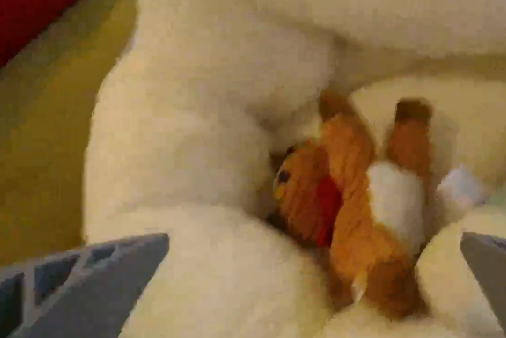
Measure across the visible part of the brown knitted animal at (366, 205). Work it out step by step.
Physical span ≈ 10.1 cm
Endpoints: (277, 201), (424, 208)
Span in the image = √((424 - 277)² + (208 - 201)²) = 147 px
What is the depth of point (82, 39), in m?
0.62
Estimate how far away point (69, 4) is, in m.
0.62
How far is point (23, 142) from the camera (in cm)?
53.5
